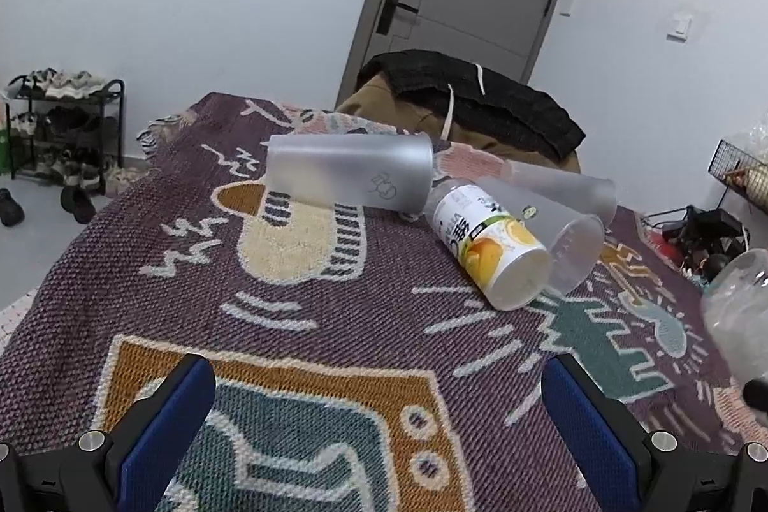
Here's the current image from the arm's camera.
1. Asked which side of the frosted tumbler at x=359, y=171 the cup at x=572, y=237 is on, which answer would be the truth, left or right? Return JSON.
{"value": "right"}
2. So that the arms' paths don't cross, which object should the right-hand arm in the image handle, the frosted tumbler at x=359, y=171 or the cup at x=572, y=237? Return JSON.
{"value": "the cup"}
